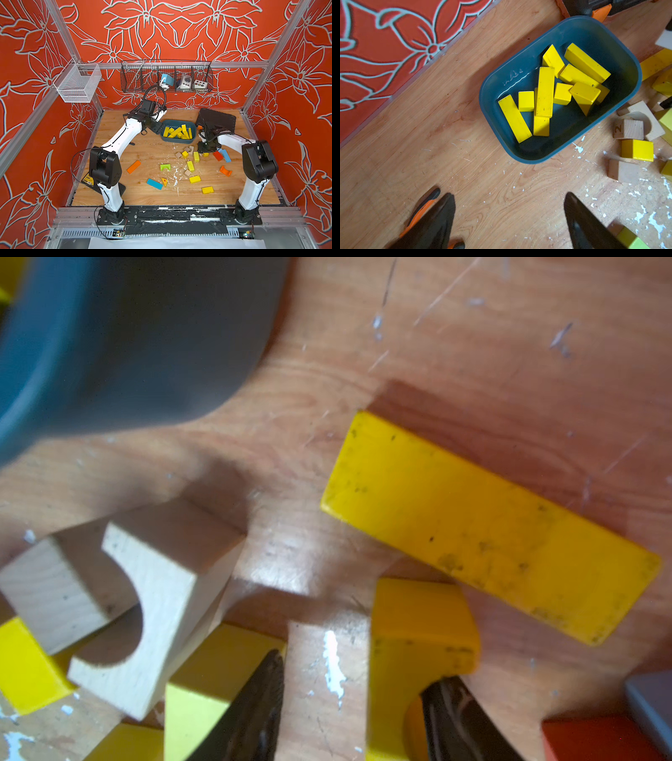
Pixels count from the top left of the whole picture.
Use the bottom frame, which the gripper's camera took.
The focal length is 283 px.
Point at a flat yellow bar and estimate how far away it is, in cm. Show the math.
Position in the image: (483, 528)
Edge pixels: (339, 456), (633, 605)
Size in pixels = √((633 - 339)² + (605 - 456)²) = 330 px
Real size ≈ 8.9 cm
Distance = focal length × real size / size in pixels = 283 × 8.9 / 330 = 7.6 cm
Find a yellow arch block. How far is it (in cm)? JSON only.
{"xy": [417, 627], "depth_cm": 7.6}
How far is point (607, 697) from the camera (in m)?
0.098
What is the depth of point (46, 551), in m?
0.085
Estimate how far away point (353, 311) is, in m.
0.086
